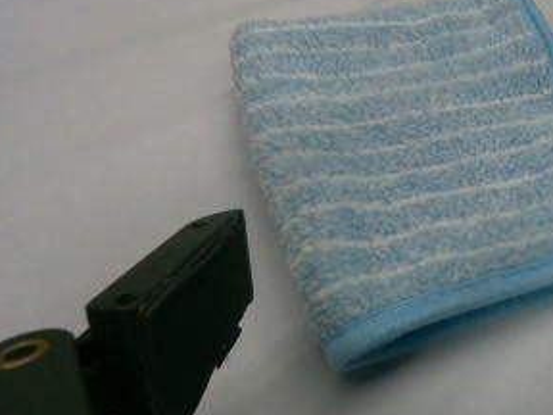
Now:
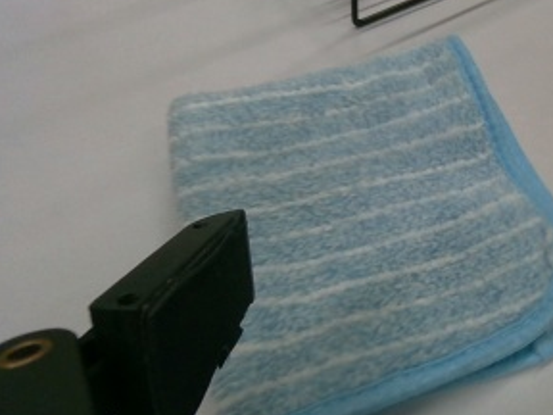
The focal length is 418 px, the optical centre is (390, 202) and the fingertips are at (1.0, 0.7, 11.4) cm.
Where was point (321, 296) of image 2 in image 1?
[404, 205]
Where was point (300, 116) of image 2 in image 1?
[366, 46]
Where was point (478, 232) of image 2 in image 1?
out of view
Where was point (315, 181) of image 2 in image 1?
[386, 105]
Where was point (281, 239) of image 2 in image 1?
[356, 154]
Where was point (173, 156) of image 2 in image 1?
[240, 76]
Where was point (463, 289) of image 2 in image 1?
[547, 203]
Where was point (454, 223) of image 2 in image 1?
[528, 147]
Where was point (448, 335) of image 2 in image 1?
[539, 241]
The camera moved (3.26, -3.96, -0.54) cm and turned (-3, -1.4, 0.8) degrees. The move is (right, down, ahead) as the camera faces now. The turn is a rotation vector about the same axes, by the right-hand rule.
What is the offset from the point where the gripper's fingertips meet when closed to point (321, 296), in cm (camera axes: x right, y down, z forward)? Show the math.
Same point in image 1: (404, 205)
Lens distortion: small
Corrected for the turn = (404, 205) rotated by (3, 1.4, -0.8) degrees = (414, 183)
Parallax in y = 183 − 296 = -113 px
Pixels from centre = 183 − 202 = -19 px
Depth = (focal length × move down − pixels from centre × move ahead) / parallax = (418 × (-3.96) − (-19) × (-0.54)) / (-113) = (-1655.28 − 10.26) / (-113) = -1665.54 / (-113) = 14.7 cm
Right of the camera = (x − centre x) × depth / focal length = (321 − 390) × 14.7 / 418 = -2.4 cm
Down from the camera = (y − centre y) × depth / focal length = (296 − 202) × 14.7 / 418 = 3.3 cm
From the fingertips = (right, down, depth) − fingertips = (-2.4, 3.3, 14.7) − (1.0, 0.7, 11.4) = (-3.4, 2.6, 3.3) cm
Between the fingers? no
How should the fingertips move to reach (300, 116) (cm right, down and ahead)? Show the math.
Same point in image 1: (366, 46)
Lens distortion: small
Corrected for the turn = (366, 46) rotated by (3, 1.4, -0.8) degrees = (373, 21)
Parallax in y = 21 − 116 = -95 px
Pixels from centre = 21 − 202 = -181 px
Depth = (focal length × move down − pixels from centre × move ahead) / parallax = (418 × (-3.96) − (-181) × (-0.54)) / (-95) = (-1655.28 − 97.74) / (-95) = -1753.02 / (-95) = 18.5 cm
Right of the camera = (x − centre x) × depth / focal length = (300 − 390) × 18.5 / 418 = -4.0 cm
Down from the camera = (y − centre y) × depth / focal length = (116 − 202) × 18.5 / 418 = -3.8 cm
From the fingertips = (right, down, depth) − fingertips = (-4.0, -3.8, 18.5) − (1.0, 0.7, 11.4) = (-5.0, -4.5, 7.1) cm
Between the fingers? no
